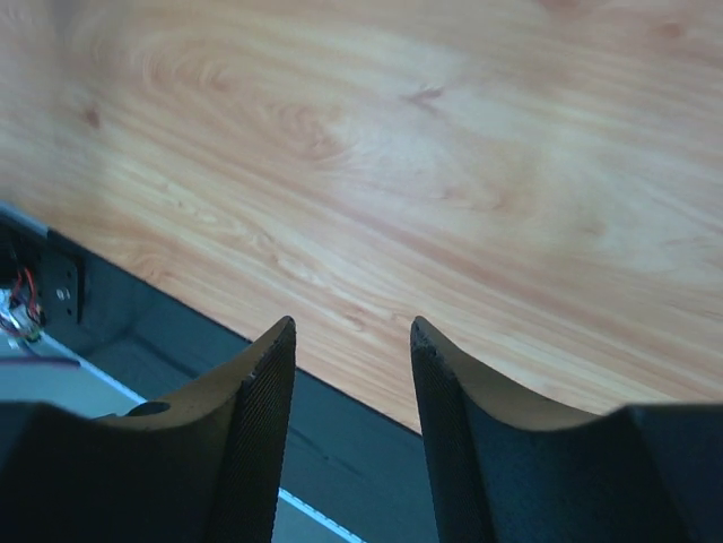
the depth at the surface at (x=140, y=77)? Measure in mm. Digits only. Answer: 305
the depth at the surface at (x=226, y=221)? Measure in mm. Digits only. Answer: 312
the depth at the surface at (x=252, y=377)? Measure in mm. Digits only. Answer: 93
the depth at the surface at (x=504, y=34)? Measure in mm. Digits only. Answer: 209
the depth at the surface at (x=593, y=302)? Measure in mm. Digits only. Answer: 229
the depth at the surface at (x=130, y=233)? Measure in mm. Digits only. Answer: 356
